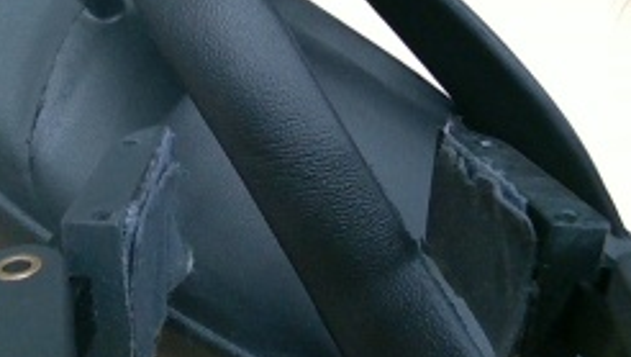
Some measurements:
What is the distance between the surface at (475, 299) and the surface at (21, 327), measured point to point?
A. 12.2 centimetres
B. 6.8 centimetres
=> B
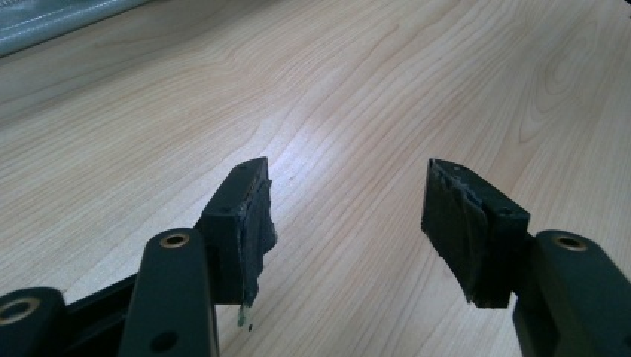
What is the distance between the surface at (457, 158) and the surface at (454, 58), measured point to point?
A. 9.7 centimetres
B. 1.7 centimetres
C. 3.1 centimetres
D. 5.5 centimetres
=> A
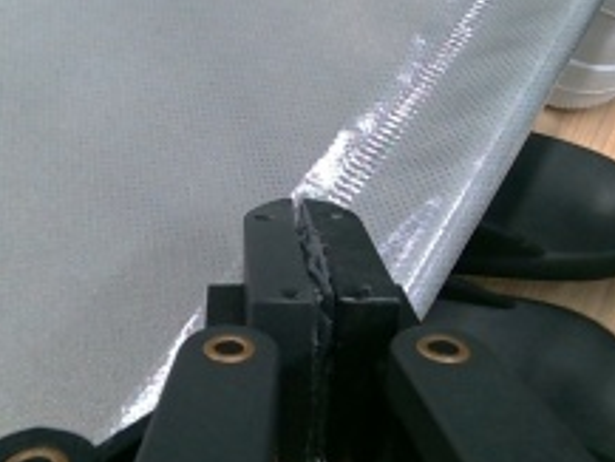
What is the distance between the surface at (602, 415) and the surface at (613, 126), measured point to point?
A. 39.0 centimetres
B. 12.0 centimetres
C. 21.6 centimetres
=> C
